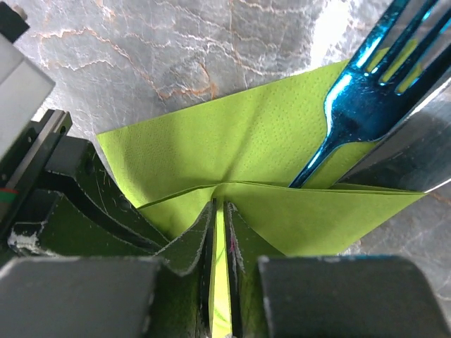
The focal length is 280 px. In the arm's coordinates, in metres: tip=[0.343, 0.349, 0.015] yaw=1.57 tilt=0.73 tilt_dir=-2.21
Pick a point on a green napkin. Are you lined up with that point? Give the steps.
Green napkin: at (235, 148)
Going straight down, the gripper lands at: (220, 208)
Error right in the picture ≈ 0.007 m
Error up in the picture ≈ 0.036 m
Picture right, in the arm's axes = (cos(yaw), sin(yaw)) = (cos(1.57), sin(1.57)) = (0.001, 1.000)
Picture up, in the arm's axes = (-sin(yaw), cos(yaw)) = (-1.000, 0.001)
Move = error right · picture right + error up · picture up = 0.007 · (0.001, 1.000) + 0.036 · (-1.000, 0.001) = (-0.036, 0.007) m
Target = tip + move = (0.343, 0.349) + (-0.036, 0.007) = (0.307, 0.356) m
Length of the move = √((-0.036)² + 0.007²) = 0.037 m
Lined up (within 0.02 m)? 0.037 ≥ 0.02, so no
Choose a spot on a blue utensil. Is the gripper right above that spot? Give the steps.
Blue utensil: at (363, 105)
Going straight down, the gripper lands at: (220, 208)
Error right in the picture ≈ 0.059 m
Error up in the picture ≈ 0.064 m
Picture right, in the arm's axes = (cos(yaw), sin(yaw)) = (cos(1.57), sin(1.57)) = (0.001, 1.000)
Picture up, in the arm's axes = (-sin(yaw), cos(yaw)) = (-1.000, 0.001)
Move = error right · picture right + error up · picture up = 0.059 · (0.001, 1.000) + 0.064 · (-1.000, 0.001) = (-0.064, 0.059) m
Target = tip + move = (0.343, 0.349) + (-0.064, 0.059) = (0.279, 0.408) m
Length of the move = √((-0.064)² + 0.059²) = 0.087 m
Lined up (within 0.02 m)? 0.087 ≥ 0.02, so no
